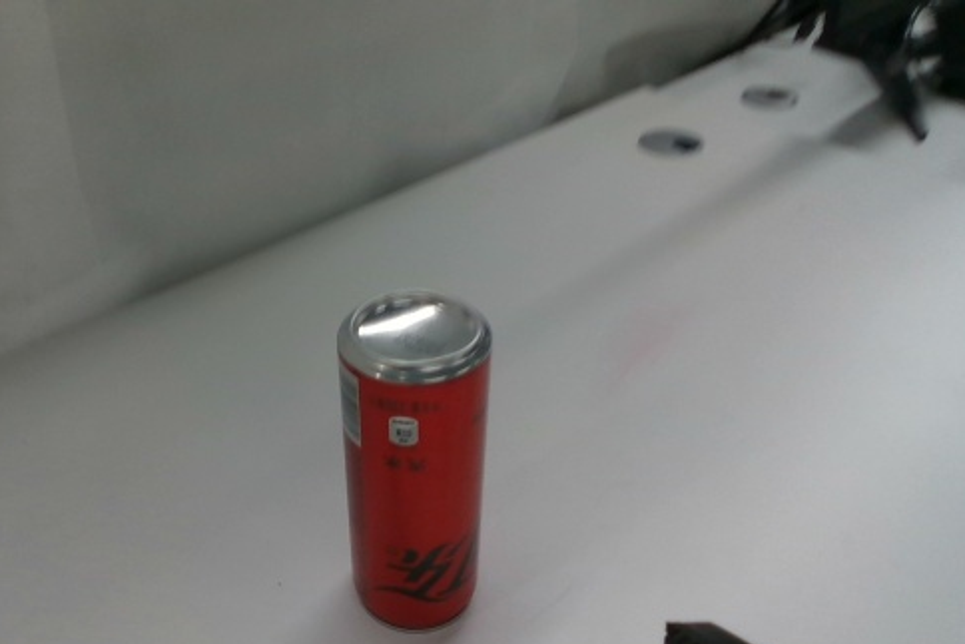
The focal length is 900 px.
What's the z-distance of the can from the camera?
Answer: 30.9 cm from the camera.
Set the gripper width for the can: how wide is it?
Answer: Around 5.0 cm, I'd say.
